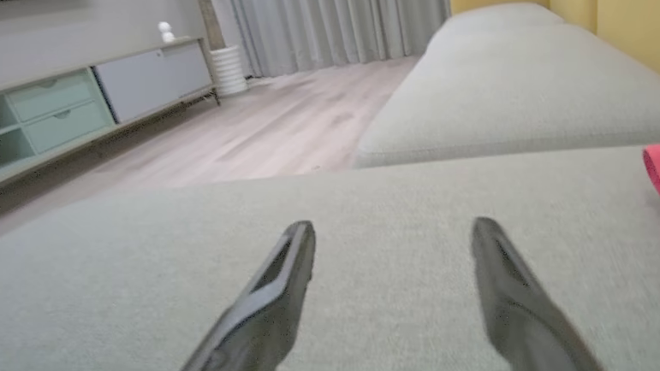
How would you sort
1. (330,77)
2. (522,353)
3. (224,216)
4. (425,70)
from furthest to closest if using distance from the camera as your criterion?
(330,77) > (425,70) > (224,216) > (522,353)

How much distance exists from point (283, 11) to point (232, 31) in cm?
53.8

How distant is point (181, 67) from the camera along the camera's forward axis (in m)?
2.967

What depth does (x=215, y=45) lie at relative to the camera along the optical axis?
3.560m

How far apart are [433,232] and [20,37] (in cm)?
280.3

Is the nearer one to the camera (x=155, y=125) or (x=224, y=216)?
(x=224, y=216)

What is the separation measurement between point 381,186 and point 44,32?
277.7 cm

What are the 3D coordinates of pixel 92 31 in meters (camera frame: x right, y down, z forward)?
(-1.444, -0.945, 2.787)

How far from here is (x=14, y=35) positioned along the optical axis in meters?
2.372

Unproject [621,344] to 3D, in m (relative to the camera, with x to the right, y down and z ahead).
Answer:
(0.147, 0.080, 0.192)

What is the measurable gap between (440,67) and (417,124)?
397mm

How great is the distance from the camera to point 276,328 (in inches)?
3.32

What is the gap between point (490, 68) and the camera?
0.856 metres

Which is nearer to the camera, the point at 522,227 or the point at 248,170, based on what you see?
the point at 522,227

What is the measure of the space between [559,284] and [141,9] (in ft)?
11.473

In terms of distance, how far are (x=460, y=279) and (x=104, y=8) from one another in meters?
3.236

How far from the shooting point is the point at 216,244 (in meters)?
0.391

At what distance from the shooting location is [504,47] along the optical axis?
3.434ft

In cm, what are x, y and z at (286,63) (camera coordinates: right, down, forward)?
(-40.7, -117.0, 417.9)

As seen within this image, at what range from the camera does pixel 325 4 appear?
3814 mm

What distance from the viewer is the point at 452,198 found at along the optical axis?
0.362m

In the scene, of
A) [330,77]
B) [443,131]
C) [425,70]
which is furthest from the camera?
[330,77]
